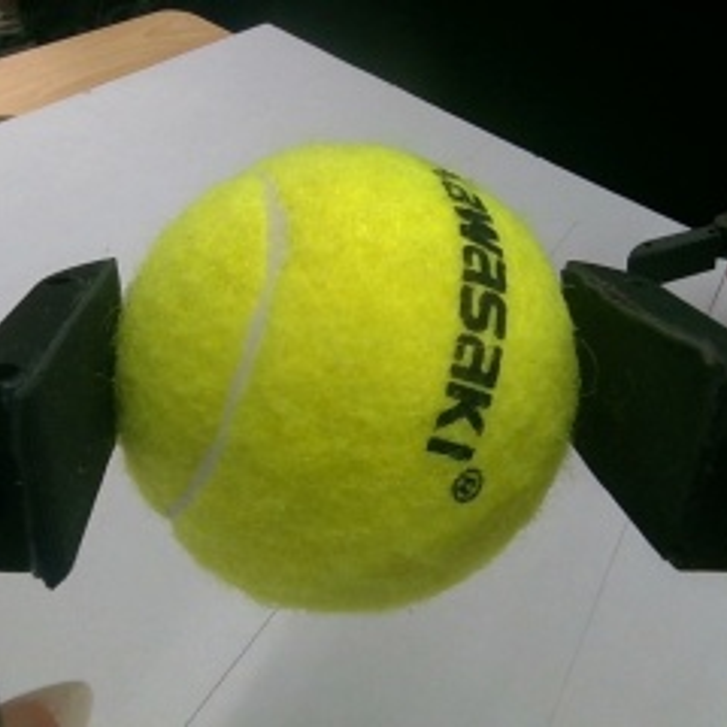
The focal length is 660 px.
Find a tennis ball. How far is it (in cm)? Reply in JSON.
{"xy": [346, 365], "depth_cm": 6.6}
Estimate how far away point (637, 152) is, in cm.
74.9
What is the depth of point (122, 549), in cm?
22.6
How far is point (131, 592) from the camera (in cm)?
21.7
